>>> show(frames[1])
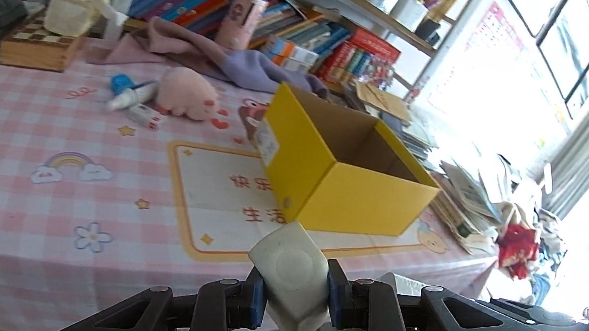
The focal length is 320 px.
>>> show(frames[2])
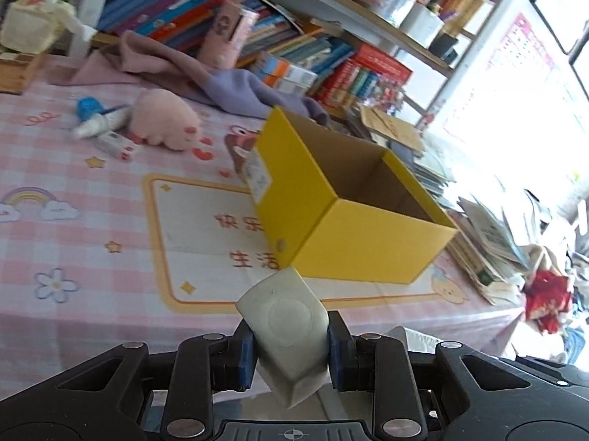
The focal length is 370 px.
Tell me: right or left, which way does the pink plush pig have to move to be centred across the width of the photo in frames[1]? right
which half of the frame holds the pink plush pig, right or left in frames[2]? left
